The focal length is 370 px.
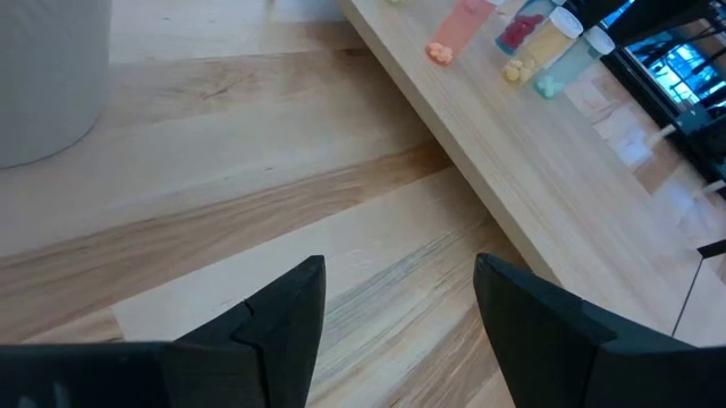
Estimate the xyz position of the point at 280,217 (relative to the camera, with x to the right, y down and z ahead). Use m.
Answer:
(-0.049, 0.005, 0.211)

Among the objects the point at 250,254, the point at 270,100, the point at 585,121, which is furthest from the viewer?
the point at 585,121

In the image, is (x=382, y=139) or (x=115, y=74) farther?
(x=382, y=139)

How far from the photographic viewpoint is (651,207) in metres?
0.323

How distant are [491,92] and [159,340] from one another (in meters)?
0.278

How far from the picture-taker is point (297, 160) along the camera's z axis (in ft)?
0.772

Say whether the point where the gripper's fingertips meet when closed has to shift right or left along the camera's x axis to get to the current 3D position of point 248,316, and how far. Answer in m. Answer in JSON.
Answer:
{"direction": "left", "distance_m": 0.032}

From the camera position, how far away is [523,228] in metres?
0.230

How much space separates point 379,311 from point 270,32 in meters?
0.222

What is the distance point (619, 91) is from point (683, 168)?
0.150m

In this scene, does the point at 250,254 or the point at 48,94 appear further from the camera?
the point at 250,254

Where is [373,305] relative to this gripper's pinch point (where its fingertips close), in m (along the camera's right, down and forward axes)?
(-0.006, 0.037, 0.100)

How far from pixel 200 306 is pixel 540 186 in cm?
22.9

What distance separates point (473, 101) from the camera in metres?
0.275

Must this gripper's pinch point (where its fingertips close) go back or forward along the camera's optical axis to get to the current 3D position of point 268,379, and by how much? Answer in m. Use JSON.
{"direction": "back", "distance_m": 0.047}

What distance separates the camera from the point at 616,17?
0.309 meters

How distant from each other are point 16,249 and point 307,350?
5.77 inches

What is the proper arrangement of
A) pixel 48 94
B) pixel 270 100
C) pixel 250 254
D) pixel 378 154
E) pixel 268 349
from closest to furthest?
pixel 268 349 → pixel 48 94 → pixel 250 254 → pixel 270 100 → pixel 378 154

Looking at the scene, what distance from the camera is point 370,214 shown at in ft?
0.789

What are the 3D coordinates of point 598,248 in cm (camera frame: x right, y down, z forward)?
(16.3, 2.9, 25.6)

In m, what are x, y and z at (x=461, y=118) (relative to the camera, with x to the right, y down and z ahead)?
(0.066, -0.062, 0.256)

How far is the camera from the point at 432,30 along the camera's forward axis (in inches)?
11.83

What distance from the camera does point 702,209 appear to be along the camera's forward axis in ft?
1.636

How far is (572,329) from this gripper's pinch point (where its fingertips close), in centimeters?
5.3

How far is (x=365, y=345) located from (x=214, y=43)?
220mm

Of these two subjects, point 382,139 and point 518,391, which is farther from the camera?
point 382,139

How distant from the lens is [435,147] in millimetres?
304
